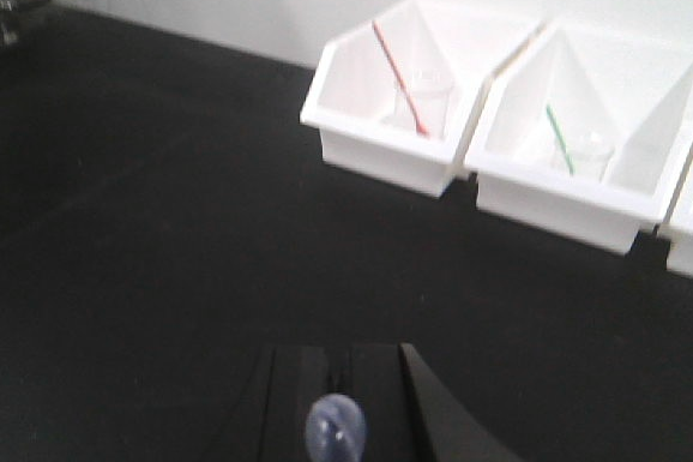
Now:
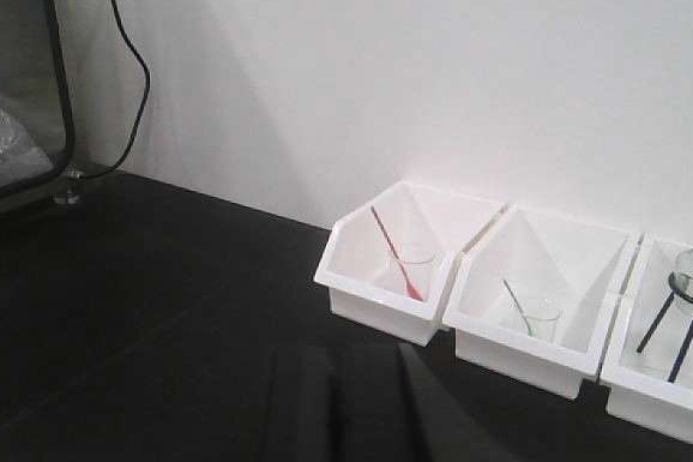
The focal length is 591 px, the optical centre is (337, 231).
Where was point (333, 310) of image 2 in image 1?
[326, 158]
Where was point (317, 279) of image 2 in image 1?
[304, 117]
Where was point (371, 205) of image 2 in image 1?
[371, 23]
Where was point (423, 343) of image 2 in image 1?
[437, 194]
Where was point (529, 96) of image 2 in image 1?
out of view
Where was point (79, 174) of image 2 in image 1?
[12, 5]
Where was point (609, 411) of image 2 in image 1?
[670, 267]
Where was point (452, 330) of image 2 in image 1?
[473, 176]
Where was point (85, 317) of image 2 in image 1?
[18, 169]
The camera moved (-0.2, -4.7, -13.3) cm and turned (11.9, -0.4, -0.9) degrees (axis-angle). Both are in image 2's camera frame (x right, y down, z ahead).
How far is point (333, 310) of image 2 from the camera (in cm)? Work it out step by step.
Match in image 1: (326, 158)
Lens distortion: small
Without the rotation = (326, 158) rotated by (-11.9, 0.4, 0.9) degrees = (330, 281)
Parallax in y = 281 - 310 = -29 px
Pixels from centre = 281 - 231 = 50 px
Depth = (focal length × move down - pixels from centre × move ahead) / parallax = (591 × (-4.7) - 50 × (-13.3)) / (-29) = (-2777.7 - (-665)) / (-29) = -2112.7 / (-29) = 72.9 cm
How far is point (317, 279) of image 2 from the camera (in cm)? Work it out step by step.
Match in image 1: (304, 117)
Lens distortion: small
Without the rotation = (304, 117) rotated by (-11.9, 0.4, 0.9) degrees = (310, 241)
Parallax in y = 241 - 279 = -38 px
Pixels from centre = 241 - 231 = 10 px
Depth = (focal length × move down - pixels from centre × move ahead) / parallax = (591 × (-4.7) - 10 × (-13.3)) / (-38) = (-2777.7 - (-133)) / (-38) = -2644.7 / (-38) = 69.6 cm
